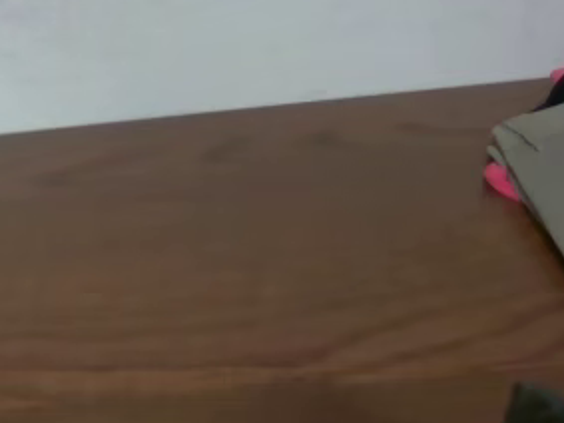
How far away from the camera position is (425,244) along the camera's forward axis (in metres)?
0.420

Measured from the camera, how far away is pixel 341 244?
423mm

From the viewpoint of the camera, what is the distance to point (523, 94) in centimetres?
60.2

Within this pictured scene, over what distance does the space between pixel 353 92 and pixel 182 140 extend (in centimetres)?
16.7

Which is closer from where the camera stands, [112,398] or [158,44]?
[112,398]

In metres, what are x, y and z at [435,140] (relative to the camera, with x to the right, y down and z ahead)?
(0.118, -0.056, 0.535)

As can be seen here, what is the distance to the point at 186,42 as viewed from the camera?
56.0cm

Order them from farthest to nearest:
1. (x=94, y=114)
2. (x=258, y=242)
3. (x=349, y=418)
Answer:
(x=94, y=114) > (x=258, y=242) > (x=349, y=418)

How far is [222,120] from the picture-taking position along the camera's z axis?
0.587m

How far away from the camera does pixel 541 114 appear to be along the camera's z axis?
1.639 feet

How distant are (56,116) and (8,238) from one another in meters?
0.182

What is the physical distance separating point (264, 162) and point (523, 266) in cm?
20.5

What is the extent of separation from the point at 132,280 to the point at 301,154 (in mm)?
190

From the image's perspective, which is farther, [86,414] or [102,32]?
[102,32]

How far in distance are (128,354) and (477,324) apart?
18.4 cm

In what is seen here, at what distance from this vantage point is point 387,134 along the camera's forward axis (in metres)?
0.550

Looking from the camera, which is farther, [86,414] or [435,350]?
[435,350]

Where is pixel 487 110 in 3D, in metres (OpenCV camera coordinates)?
(0.170, -0.085, 0.577)

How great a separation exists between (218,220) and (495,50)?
319 millimetres

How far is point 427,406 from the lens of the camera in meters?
0.311

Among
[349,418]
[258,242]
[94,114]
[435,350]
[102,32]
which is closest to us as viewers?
[349,418]

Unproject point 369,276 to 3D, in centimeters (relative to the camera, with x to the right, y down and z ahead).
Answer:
(5.0, 3.8, 39.4)

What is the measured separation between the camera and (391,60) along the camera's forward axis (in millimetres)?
600
